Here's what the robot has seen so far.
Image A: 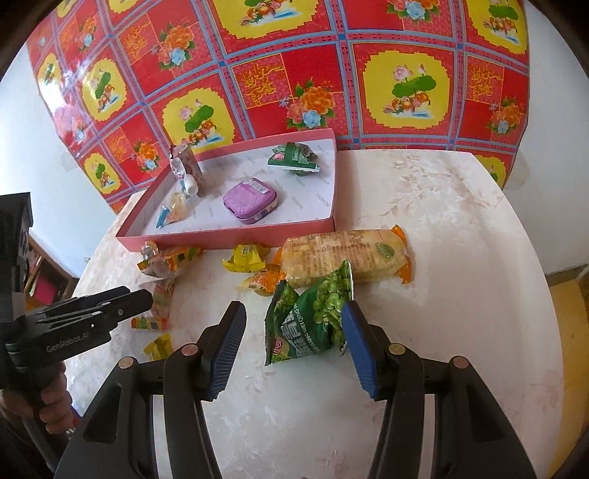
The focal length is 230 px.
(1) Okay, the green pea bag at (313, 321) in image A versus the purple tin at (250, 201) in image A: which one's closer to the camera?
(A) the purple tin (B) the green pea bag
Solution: B
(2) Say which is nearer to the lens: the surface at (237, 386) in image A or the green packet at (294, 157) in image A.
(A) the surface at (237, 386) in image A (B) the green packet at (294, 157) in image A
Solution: A
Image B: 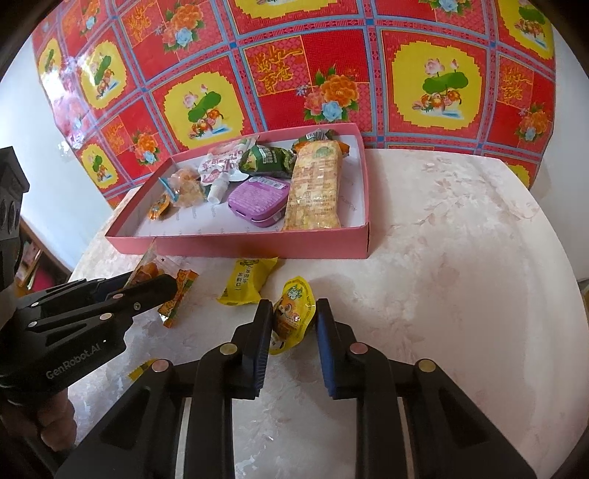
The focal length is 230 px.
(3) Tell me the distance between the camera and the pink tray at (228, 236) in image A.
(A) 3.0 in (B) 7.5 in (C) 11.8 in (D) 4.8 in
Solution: B
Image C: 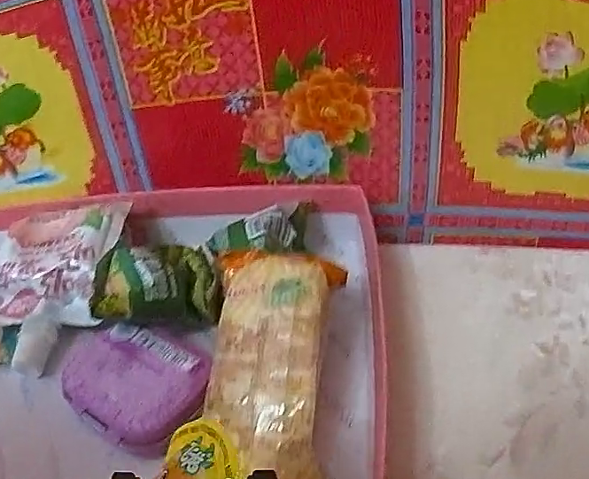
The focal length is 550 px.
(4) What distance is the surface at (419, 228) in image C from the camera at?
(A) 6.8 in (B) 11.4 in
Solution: B
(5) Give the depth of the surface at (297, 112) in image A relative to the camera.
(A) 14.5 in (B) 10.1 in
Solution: B
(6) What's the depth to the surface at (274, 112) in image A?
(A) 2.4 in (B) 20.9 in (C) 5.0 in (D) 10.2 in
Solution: D
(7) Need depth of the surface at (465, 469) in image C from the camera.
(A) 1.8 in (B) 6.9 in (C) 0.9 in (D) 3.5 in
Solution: B
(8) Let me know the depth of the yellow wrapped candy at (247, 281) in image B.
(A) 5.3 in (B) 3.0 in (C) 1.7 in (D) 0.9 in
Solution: A
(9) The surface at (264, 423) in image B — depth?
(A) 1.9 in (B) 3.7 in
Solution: B
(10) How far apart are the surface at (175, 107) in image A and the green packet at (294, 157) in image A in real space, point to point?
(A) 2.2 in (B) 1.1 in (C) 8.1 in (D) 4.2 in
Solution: C
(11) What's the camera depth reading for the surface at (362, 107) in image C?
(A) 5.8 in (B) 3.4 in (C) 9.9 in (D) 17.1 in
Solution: C
